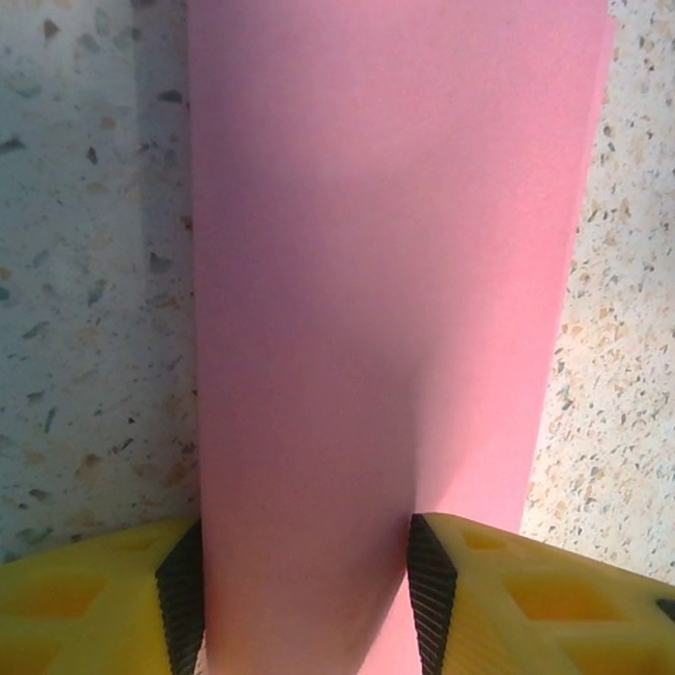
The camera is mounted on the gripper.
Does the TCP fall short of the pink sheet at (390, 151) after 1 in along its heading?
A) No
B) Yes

A

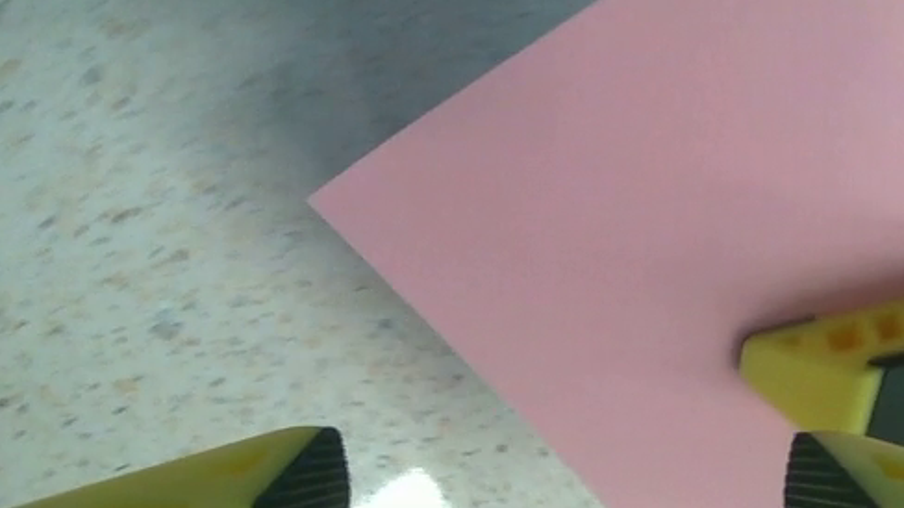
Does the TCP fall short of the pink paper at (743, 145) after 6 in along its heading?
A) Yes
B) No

B

